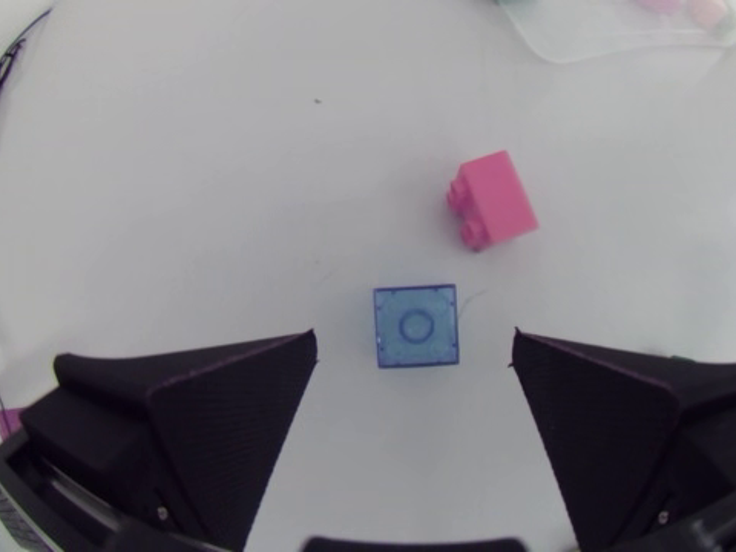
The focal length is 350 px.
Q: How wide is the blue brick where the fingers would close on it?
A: Width-wise, the blue brick comes in at 0.031m.
